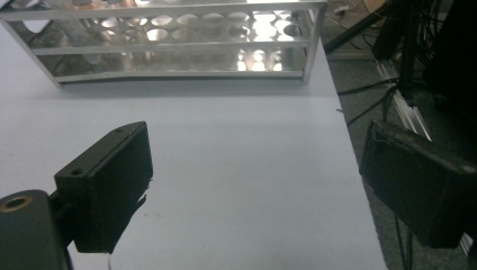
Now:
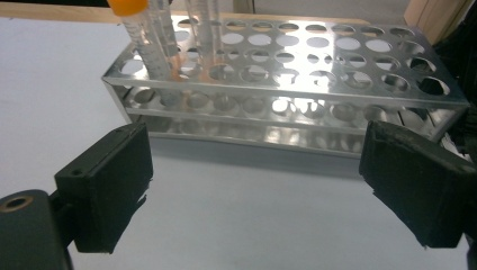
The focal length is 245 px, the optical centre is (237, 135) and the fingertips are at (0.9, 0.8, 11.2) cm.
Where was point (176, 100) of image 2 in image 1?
[94, 33]
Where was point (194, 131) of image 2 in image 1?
[120, 66]
